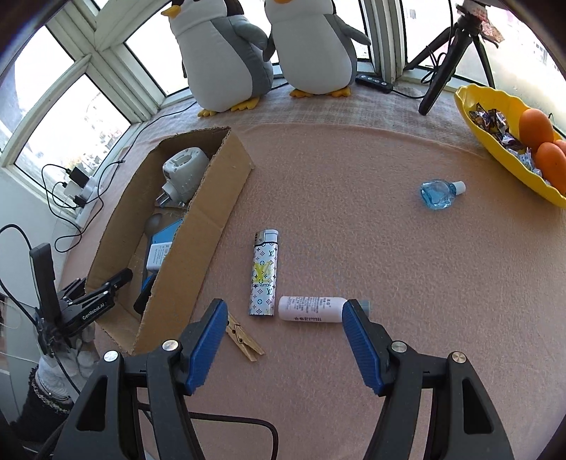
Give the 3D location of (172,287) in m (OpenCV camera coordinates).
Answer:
(-0.100, 0.037, 0.176)

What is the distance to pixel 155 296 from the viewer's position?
158 millimetres

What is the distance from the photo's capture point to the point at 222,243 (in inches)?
9.20

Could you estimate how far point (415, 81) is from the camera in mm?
252

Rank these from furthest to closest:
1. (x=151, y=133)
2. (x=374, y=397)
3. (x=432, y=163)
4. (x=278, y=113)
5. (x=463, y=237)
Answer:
(x=151, y=133), (x=278, y=113), (x=432, y=163), (x=463, y=237), (x=374, y=397)

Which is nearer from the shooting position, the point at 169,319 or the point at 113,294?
the point at 169,319

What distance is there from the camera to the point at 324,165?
23.3 centimetres

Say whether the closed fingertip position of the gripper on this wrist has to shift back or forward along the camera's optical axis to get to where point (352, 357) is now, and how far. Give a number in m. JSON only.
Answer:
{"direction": "forward", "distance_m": 0.023}

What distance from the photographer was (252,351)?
17.8 centimetres

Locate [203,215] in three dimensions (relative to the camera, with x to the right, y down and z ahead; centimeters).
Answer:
(-7.7, -3.0, 19.9)

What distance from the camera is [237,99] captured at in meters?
0.33

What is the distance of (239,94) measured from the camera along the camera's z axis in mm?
323

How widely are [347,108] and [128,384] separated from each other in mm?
369

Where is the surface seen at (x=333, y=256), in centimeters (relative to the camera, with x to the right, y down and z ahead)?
(4.4, 0.9, 19.1)

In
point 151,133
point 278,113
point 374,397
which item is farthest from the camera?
point 151,133

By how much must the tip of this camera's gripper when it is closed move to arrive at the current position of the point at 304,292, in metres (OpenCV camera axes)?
(0.017, 0.004, 0.057)

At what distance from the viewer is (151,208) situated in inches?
11.61

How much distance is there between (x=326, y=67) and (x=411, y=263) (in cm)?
29.3

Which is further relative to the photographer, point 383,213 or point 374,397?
point 383,213

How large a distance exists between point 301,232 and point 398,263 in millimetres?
95

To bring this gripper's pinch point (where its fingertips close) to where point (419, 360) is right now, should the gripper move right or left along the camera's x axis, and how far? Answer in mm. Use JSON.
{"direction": "right", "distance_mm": 49}

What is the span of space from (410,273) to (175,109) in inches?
26.98

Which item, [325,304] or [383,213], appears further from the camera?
[383,213]

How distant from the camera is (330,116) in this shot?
27.0 cm

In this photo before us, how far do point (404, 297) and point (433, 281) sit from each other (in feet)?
0.10

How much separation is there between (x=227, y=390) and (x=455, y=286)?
22.6 centimetres

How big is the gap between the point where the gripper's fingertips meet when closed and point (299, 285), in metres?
0.06
